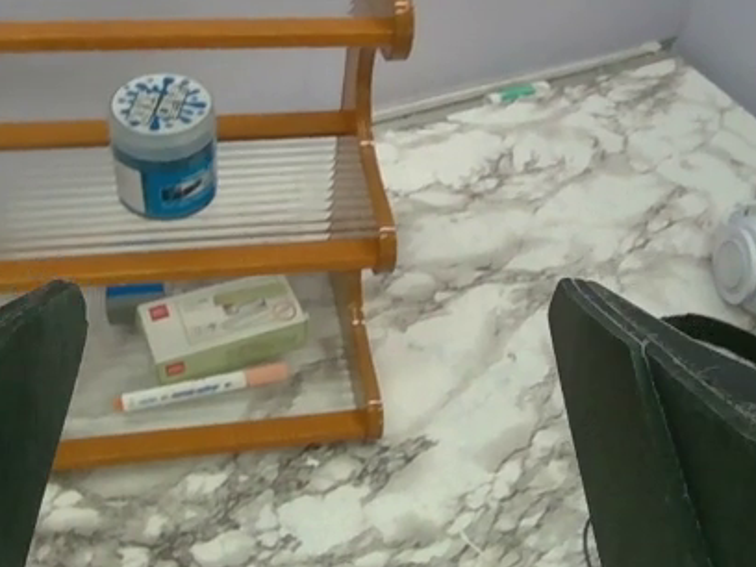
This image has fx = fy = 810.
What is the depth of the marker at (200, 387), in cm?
55.7
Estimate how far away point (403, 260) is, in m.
0.707
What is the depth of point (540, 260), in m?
0.724
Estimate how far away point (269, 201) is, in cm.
53.7
